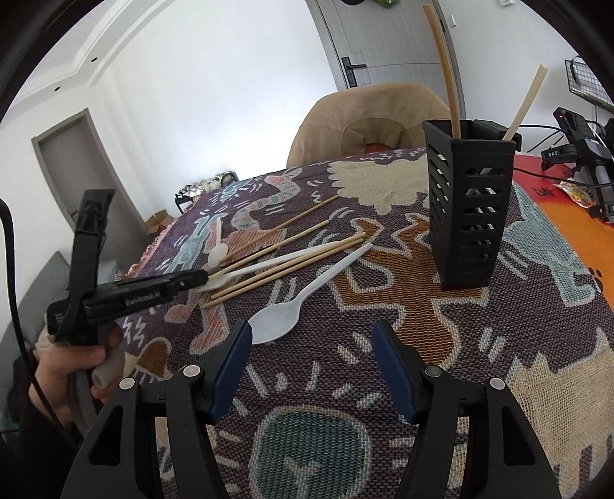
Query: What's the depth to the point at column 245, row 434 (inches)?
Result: Approx. 5.2 in.
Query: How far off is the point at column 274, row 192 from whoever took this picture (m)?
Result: Approx. 0.443 m.
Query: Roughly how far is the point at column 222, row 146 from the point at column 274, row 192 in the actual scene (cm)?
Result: Approx. 167.0 cm.
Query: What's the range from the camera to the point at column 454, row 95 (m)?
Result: Approx. 0.077 m.
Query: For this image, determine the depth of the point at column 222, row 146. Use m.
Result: Approx. 1.715 m.
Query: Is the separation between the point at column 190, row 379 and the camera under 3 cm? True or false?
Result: False.
